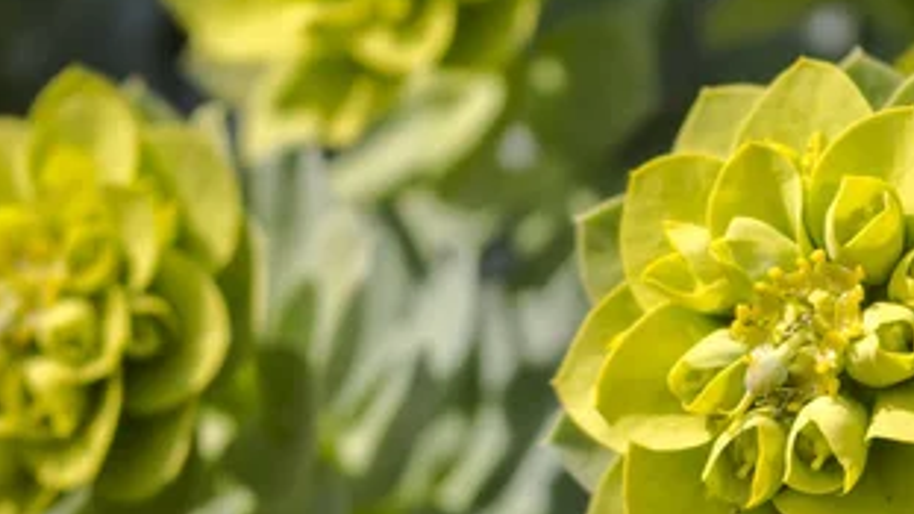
If I'm looking through this camera, how far away is the flower center at (800,330)?
1: 10.5 inches
2: 15.8 inches
3: 7.0 inches
1
What depth would a depth sensor at the camera report for the leaf rosette at (880,374)?
1: 3.4 inches
2: 10.4 inches
3: 2.0 inches
4: 6.0 inches
2
So which is further, pixel (650,239) or pixel (139,215)?
1: pixel (650,239)
2: pixel (139,215)
2
Checking: how far is pixel (650,239) from the leaf rosette at (880,374)?
1: 5.3 inches
2: 1.1 inches
3: 2.5 inches
4: 11.5 inches
2
Which is further into the scene, pixel (909,400) or pixel (54,157)?
1: pixel (909,400)
2: pixel (54,157)
2
dist the flower center at (800,330) to pixel (909,400)?
0.5 inches
how far is it pixel (54,157) to pixel (139,215)
1: 0.6 inches
2: 1.2 inches
3: 2.5 inches
4: 5.3 inches
1
